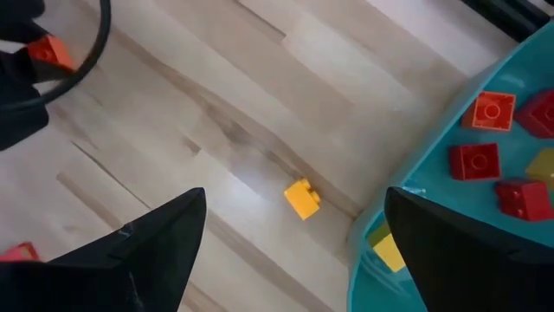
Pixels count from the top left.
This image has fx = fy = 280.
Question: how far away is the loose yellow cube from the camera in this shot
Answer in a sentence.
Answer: The estimated depth of the loose yellow cube from the camera is 0.255 meters.

